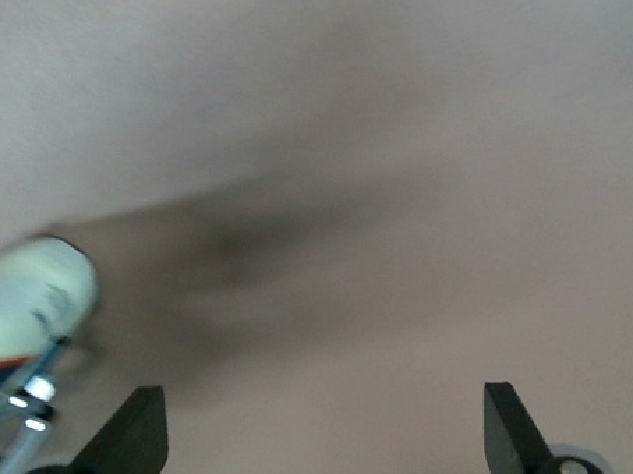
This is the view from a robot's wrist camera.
1. What advance is still needed to bring the fingertips level with the can at x=3, y=312? Reply in plain English.
The forward distance from the fingertips along the gripper's axis to the can at x=3, y=312 is 16.3 centimeters.
2. How far laterally do the gripper fingers have to travel to be aligned with the can at x=3, y=312? Reply in plain English.
In the left-right direction, the can at x=3, y=312 is displaced from the claw by 20.7 centimeters to the left.
